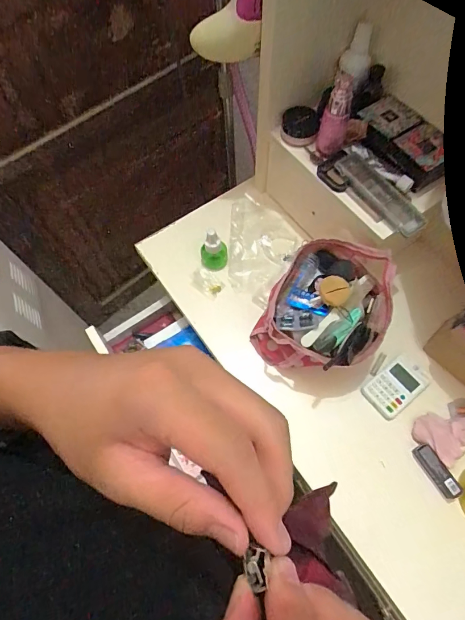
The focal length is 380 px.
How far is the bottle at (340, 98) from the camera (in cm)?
49.0
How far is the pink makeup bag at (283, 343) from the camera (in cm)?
53.5
